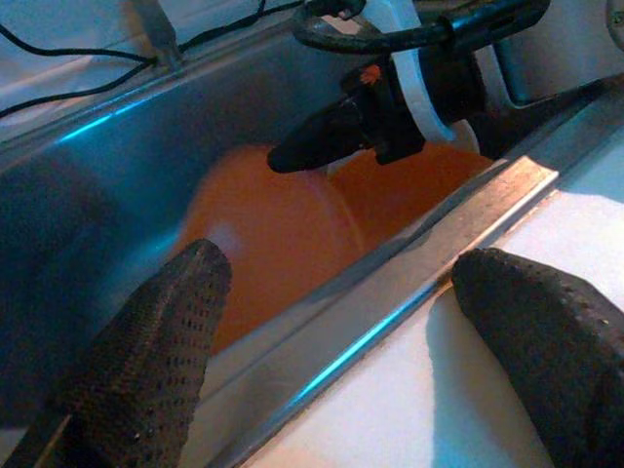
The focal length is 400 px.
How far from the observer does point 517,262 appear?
0.082 meters

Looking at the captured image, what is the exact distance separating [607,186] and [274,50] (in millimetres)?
389

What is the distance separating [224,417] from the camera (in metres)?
0.098

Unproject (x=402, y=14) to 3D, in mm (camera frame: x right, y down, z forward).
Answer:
(34, -88, 153)

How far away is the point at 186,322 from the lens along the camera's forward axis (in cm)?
7.5

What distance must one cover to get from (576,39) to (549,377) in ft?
0.461

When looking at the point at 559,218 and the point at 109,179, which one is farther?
the point at 109,179

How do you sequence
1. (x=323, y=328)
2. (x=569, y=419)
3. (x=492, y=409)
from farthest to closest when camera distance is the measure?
(x=323, y=328), (x=492, y=409), (x=569, y=419)

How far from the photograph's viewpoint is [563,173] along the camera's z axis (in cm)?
13.5

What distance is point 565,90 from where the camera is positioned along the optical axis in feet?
0.523

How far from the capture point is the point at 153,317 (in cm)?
6.6

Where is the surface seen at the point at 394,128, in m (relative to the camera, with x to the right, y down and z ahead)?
(0.038, -0.053, 0.189)

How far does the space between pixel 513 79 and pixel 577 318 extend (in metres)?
0.139

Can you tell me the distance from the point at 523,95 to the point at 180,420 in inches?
7.04

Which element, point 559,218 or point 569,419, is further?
point 559,218

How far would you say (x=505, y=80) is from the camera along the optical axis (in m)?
0.169

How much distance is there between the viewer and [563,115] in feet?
0.519

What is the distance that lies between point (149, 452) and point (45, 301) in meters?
0.323

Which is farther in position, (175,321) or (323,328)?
(323,328)

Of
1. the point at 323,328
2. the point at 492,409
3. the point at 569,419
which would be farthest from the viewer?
the point at 323,328

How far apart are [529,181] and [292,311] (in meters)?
0.092

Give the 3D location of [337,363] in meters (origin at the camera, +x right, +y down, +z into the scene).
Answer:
(0.006, 0.033, 0.102)

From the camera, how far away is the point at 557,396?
0.067 metres
